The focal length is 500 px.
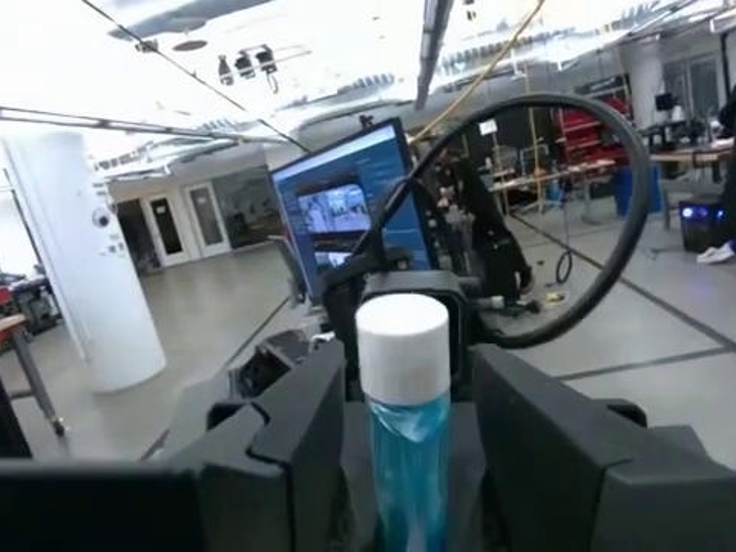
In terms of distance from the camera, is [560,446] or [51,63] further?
[51,63]

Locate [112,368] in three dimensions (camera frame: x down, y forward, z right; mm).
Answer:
(782, 4150, -2151)

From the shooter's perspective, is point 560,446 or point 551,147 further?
point 551,147

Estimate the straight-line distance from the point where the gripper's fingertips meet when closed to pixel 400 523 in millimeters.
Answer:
54

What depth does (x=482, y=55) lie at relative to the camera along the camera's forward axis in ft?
17.930

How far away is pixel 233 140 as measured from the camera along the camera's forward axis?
19.090ft

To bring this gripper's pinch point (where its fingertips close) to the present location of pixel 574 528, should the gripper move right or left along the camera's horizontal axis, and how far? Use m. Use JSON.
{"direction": "right", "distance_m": 0.017}

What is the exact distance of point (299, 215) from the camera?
1.393 metres

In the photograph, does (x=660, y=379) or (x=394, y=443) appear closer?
(x=394, y=443)

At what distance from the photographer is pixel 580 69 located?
5557 mm

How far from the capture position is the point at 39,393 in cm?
353.9

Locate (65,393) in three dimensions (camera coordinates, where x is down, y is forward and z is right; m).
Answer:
(1.040, 4.349, -2.683)

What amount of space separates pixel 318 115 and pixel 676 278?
3.944m

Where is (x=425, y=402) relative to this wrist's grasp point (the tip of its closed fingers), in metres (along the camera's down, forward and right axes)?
(0.013, 0.016, 0.005)

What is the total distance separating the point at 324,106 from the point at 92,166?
8.480 ft

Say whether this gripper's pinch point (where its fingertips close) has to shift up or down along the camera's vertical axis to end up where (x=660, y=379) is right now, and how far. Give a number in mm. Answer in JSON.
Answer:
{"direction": "down", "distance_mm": 545}

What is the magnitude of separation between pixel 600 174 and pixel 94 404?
6.021m

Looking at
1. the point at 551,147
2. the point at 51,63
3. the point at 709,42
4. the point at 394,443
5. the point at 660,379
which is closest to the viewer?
the point at 394,443

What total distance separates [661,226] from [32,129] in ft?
19.810

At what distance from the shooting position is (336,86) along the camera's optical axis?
5.555 metres

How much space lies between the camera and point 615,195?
20.298ft

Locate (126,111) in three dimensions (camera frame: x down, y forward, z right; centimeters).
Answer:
(-150.4, 449.6, -220.3)

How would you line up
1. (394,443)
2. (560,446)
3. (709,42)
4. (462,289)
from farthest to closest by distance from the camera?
(709,42)
(462,289)
(394,443)
(560,446)

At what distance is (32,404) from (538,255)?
16.415 ft

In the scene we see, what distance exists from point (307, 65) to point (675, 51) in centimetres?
387.6

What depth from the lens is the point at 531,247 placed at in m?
5.718

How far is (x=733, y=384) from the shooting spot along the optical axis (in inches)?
99.78
